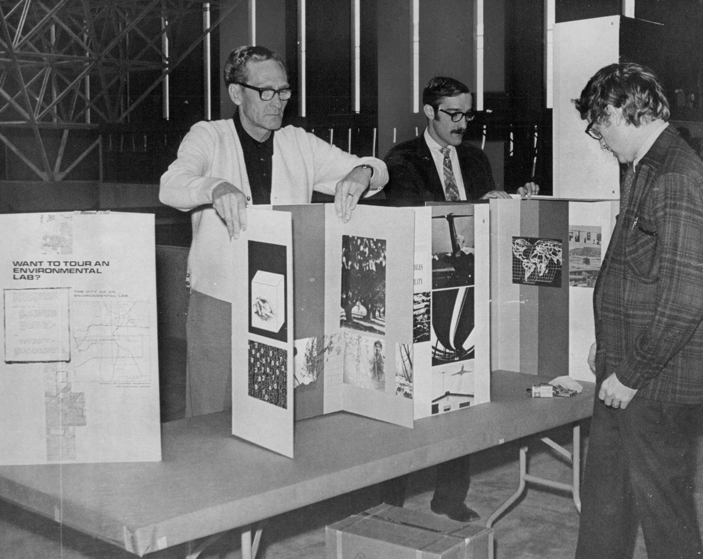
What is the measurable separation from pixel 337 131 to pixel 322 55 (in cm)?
82

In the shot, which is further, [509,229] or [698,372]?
[509,229]

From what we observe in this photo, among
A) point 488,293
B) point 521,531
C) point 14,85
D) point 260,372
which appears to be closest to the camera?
point 260,372

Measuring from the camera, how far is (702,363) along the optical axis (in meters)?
1.58

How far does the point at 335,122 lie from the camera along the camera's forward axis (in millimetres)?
8133

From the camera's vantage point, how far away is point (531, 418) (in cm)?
173

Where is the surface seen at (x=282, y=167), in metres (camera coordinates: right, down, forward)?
(-0.19, -0.31, 2.18)

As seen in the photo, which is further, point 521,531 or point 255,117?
point 521,531

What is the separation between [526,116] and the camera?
622 cm

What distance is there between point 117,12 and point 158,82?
6.03 feet

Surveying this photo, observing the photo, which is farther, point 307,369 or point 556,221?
point 556,221

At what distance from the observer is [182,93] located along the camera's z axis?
9.59 meters

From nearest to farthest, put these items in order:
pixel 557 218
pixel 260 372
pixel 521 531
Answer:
pixel 260 372, pixel 557 218, pixel 521 531

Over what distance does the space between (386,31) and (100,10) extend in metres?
2.73

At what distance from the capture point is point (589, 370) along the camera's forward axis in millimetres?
2090

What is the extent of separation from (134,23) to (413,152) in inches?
198

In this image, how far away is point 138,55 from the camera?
8320 millimetres

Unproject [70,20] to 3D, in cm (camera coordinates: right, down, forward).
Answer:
(-270, -249, 760)

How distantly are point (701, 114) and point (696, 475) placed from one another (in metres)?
1.78

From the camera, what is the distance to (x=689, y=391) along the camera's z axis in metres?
1.58

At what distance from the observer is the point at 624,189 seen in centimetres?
170

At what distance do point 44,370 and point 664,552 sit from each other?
124cm

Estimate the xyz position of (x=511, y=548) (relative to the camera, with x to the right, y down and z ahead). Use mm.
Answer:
(483, 815, 2395)
